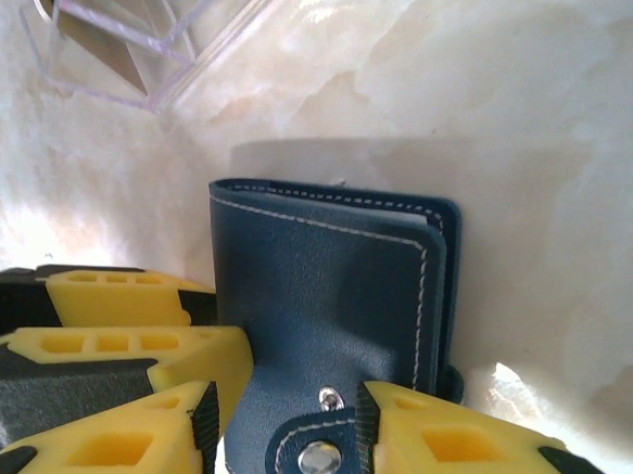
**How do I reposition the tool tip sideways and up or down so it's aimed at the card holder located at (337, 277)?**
right 0.5 in, up 0.8 in

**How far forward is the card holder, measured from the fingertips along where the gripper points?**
0.8 in

